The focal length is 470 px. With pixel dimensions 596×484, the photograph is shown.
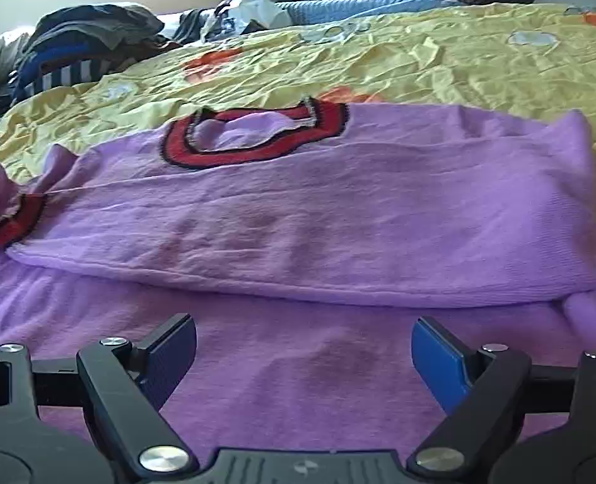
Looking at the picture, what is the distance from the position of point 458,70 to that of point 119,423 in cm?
44.1

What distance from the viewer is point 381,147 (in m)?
0.296

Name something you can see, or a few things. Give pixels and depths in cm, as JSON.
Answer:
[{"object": "purple sweater", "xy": [310, 206], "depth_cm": 26.3}]

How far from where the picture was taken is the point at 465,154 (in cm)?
27.6

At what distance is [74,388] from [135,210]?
24.0cm

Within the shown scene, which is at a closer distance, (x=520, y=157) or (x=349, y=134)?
(x=520, y=157)

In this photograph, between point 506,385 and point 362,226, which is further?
point 362,226

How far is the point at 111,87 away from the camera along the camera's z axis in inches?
26.27

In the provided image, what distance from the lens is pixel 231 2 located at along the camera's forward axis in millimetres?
874

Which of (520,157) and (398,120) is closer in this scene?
(520,157)

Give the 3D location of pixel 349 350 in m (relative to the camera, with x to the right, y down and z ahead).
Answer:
(0.020, 0.044, 0.185)

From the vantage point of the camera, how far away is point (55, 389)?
8.6cm

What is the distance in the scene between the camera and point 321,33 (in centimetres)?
65.4

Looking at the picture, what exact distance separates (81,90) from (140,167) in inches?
18.20

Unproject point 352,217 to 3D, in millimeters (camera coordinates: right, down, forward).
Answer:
(29, -13, 245)

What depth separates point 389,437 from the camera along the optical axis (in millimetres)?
149

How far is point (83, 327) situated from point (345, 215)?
0.504ft

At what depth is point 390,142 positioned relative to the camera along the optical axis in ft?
0.977
